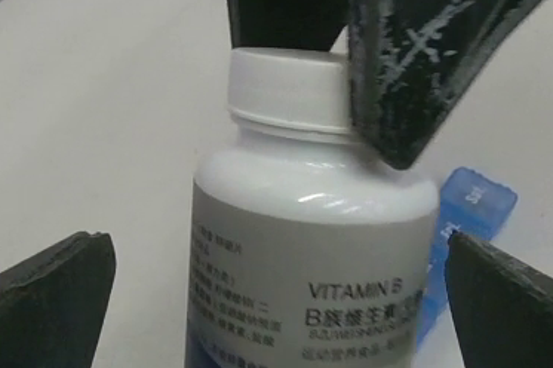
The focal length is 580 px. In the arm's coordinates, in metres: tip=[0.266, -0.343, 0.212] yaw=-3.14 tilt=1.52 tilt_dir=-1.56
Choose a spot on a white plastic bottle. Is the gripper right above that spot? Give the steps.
White plastic bottle: pixel (312, 236)
Going straight down, the gripper lands at: (275, 245)
Offset right in the image ≈ 0.014 m
Offset up in the image ≈ -0.024 m
Image right, in the arm's axes = (cos(yaw), sin(yaw)) = (cos(-3.14), sin(-3.14)) = (-1.000, -0.002)
Image up, in the arm's axes = (-sin(yaw), cos(yaw)) = (0.002, -1.000)
Move = offset right · image right + offset up · image up = 0.014 · (-1.000, -0.002) + (-0.024) · (0.002, -1.000) = (-0.014, 0.024) m
Goal = tip + move = (0.266, -0.343) + (-0.014, 0.024) = (0.252, -0.319) m
Distance to move = √((-0.014)² + 0.024²) = 0.028 m
Lined up (within 0.02 m)? 0.028 ≥ 0.02, so no
